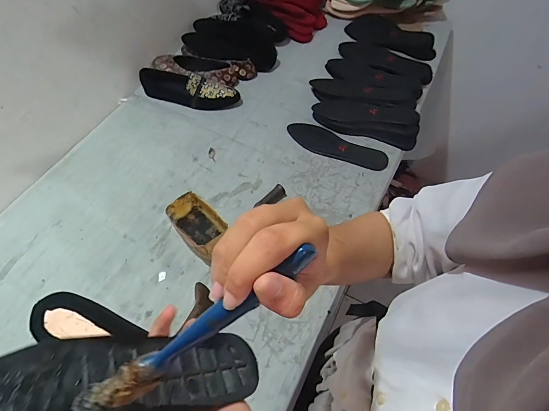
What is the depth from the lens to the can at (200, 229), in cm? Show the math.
Opposite edges: (165, 209), (211, 260)
Actual span parallel to the image plane ≈ 13.2 cm
Apparent span = √((211 − 165)² + (260 − 209)²) = 69 px
Focal length ≈ 340 px
Distance from the camera = focal length × actual span / apparent span = 340 × 13.2 / 69 = 65.0 cm
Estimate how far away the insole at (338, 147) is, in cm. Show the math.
Opposite edges: (287, 130), (388, 163)
Actual span parallel to the image plane ≈ 25.2 cm
Apparent span = √((388 − 287)² + (163 − 130)²) = 106 px
Distance from the camera = focal length × actual span / apparent span = 340 × 25.2 / 106 = 80.8 cm
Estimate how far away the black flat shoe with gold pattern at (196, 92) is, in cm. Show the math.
Opposite edges: (139, 77), (241, 102)
Actual span parallel to the image plane ≈ 27.0 cm
Apparent span = √((241 − 139)² + (102 − 77)²) = 105 px
Distance from the camera = focal length × actual span / apparent span = 340 × 27.0 / 105 = 87.4 cm
